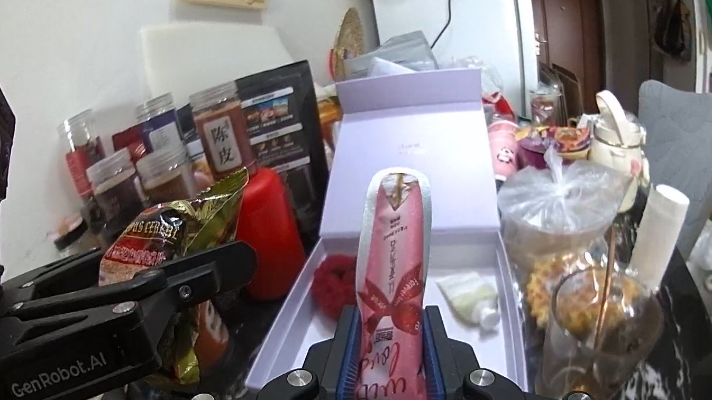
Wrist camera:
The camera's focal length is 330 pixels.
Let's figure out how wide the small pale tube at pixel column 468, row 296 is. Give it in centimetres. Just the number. 5.0
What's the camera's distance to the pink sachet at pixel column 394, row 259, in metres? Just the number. 0.127
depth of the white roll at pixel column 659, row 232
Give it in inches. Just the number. 10.3
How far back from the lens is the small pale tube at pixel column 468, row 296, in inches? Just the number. 13.1
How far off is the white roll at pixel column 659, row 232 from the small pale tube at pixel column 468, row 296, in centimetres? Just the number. 22.7
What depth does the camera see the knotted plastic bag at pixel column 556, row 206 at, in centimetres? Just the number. 31.8
